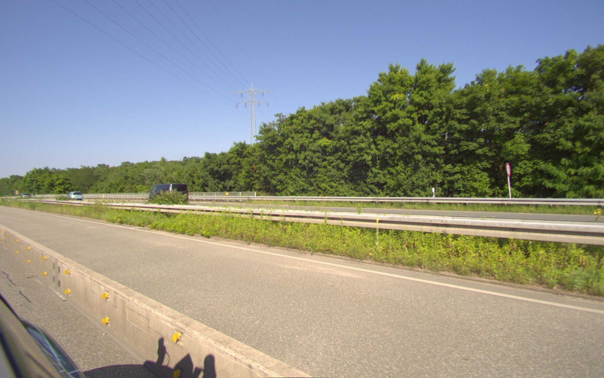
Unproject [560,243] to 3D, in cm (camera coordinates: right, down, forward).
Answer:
(465, 95, 556)

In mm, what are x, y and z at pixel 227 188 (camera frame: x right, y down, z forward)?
(-10218, 119, 45905)

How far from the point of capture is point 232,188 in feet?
141

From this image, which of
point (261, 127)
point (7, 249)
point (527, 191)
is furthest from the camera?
point (261, 127)

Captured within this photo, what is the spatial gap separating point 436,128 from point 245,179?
2599 centimetres

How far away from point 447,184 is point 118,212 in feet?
70.6

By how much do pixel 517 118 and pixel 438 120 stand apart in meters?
4.61

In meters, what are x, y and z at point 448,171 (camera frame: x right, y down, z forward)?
(11.36, -1.21, 23.59)

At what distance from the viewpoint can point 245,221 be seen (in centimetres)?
1021

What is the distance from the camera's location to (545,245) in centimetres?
583

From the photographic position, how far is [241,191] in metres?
43.4

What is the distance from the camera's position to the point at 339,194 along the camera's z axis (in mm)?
28176

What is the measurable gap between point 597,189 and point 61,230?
26649 millimetres

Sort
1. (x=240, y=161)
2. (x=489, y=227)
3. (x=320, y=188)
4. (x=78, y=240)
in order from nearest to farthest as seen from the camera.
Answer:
(x=489, y=227) < (x=78, y=240) < (x=320, y=188) < (x=240, y=161)

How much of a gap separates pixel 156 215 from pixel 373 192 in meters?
17.8

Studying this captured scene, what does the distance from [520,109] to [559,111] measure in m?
2.08

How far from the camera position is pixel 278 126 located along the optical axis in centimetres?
3336

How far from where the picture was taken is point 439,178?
73.4 feet

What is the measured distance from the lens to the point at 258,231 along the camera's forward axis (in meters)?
9.29

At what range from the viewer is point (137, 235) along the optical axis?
11.2m

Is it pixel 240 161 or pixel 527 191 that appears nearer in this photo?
pixel 527 191

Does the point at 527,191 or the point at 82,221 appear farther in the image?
the point at 527,191

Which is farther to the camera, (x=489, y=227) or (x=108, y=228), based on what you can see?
(x=108, y=228)
